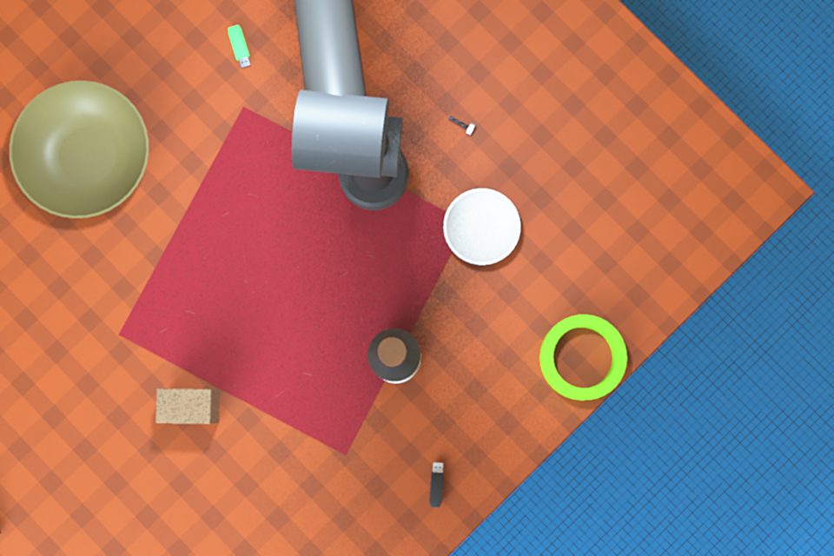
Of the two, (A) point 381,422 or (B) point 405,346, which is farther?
(A) point 381,422

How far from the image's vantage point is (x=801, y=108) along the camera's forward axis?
2.32 meters

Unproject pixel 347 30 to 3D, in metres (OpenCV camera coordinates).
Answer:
(-0.059, -0.208, 1.049)

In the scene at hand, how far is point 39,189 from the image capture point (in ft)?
5.06

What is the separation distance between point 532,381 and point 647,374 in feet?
2.57

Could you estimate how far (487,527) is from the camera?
88.44 inches

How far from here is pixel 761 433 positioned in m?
2.26

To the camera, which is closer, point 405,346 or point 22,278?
point 405,346

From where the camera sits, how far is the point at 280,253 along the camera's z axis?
1557 millimetres

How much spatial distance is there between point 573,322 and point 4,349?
0.70m

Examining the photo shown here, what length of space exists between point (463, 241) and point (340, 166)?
554 millimetres

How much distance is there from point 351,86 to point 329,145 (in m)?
0.06

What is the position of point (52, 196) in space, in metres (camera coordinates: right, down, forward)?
(-0.452, -0.101, 1.547)

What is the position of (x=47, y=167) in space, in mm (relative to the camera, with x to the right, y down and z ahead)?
(-463, -139, 1563)

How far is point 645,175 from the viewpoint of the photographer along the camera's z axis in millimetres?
1565

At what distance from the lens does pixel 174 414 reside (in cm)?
147.3

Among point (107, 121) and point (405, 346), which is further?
point (107, 121)

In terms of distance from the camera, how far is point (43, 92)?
1536 millimetres

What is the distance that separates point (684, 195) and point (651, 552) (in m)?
0.91

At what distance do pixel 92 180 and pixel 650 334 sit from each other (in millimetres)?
723

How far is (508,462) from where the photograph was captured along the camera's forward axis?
153.1 centimetres
